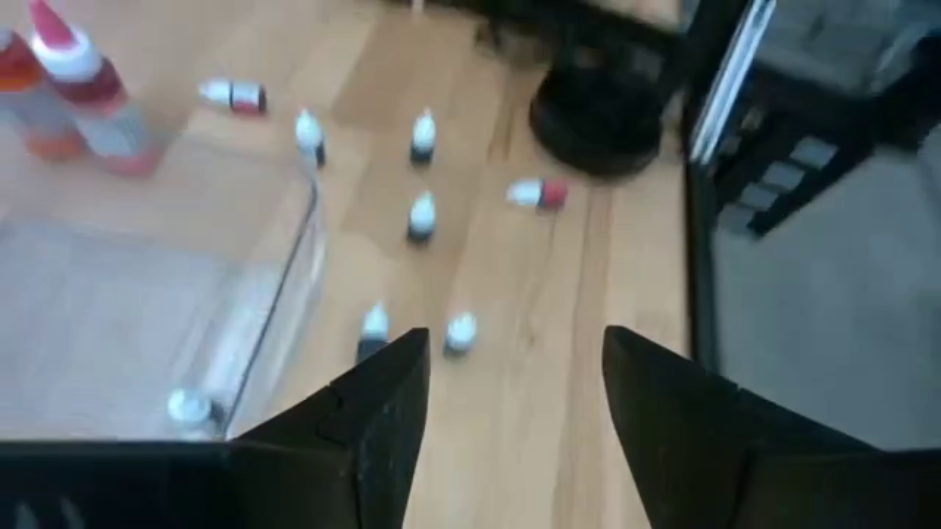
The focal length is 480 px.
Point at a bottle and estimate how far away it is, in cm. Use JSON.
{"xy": [83, 74], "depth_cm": 27.4}
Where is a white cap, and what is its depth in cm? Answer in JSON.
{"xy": [462, 328], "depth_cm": 30.7}
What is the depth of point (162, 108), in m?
0.377
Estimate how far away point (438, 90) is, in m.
0.452
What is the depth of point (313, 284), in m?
0.333
